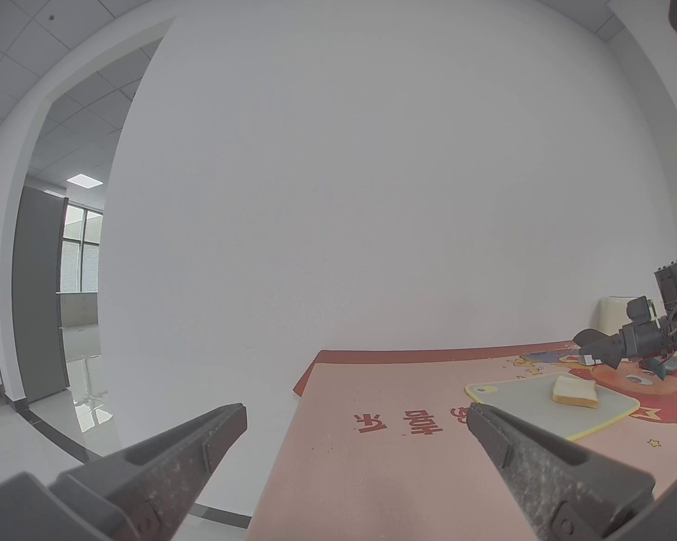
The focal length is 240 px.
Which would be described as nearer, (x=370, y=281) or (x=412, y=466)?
(x=412, y=466)

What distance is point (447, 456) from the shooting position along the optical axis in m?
0.18

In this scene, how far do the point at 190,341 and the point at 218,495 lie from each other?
1.816 ft

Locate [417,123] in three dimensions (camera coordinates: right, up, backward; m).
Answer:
(0.239, 0.464, -0.664)

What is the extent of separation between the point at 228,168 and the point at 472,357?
2.773 ft

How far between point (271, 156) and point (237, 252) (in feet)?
0.97

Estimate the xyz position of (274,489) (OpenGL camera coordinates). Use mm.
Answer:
(-56, -182, -151)

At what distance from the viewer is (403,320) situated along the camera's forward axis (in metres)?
0.63

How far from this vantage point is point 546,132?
645 mm

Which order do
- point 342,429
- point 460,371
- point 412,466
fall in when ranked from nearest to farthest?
point 412,466 → point 342,429 → point 460,371

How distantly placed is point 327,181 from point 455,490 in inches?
27.21

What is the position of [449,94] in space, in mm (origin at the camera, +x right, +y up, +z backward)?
(365, 605, -667)

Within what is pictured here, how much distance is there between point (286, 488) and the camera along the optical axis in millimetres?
153

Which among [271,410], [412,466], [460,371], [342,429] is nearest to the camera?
[412,466]

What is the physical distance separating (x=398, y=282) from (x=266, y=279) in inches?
14.09

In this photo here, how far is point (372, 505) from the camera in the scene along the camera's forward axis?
0.439 feet

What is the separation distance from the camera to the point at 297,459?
0.625 feet

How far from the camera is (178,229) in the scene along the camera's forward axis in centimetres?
66.1

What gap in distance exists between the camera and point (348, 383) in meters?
0.38

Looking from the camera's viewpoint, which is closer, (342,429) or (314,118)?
(342,429)

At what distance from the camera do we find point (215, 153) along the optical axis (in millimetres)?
670

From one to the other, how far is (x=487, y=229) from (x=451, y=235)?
0.12 meters
